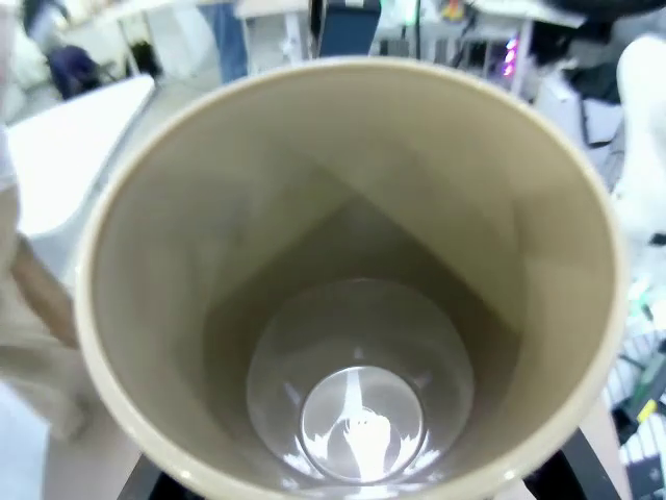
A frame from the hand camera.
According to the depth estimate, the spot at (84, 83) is 2.6 m from the camera.
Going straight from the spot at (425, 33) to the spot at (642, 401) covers 1.6 m.
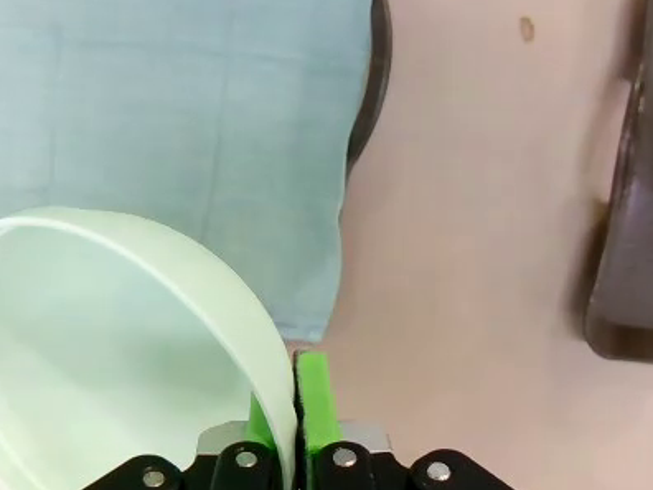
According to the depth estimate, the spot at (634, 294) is 0.4 m from the camera.
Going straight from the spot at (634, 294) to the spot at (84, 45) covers 0.4 m.
